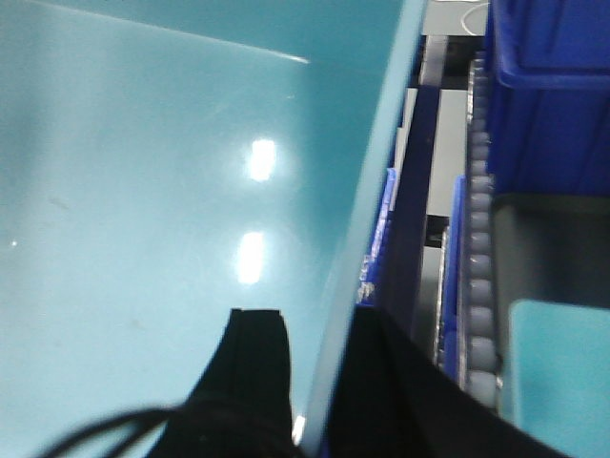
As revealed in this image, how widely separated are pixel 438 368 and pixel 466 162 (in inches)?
20.82

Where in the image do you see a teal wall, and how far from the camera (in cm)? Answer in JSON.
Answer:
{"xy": [144, 191], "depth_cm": 21.0}

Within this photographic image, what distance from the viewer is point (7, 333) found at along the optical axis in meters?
0.194

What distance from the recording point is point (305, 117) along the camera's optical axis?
0.216m

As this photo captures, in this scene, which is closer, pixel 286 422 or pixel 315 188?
pixel 286 422

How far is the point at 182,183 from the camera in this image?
21.0cm

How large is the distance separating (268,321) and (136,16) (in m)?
0.184

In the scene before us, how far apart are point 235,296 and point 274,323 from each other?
96 millimetres

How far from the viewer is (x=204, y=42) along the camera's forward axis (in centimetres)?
22.4

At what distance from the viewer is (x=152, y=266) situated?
200 mm

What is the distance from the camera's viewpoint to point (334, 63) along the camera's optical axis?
22.2 cm

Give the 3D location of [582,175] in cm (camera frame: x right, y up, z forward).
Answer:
(32.4, 4.5, 55.4)

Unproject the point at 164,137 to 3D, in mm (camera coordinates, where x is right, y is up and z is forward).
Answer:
(-64, 34, 215)

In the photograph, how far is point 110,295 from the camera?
198mm

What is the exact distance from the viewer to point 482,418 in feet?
0.237

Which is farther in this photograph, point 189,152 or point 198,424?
point 189,152

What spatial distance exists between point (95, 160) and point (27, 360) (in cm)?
8.7
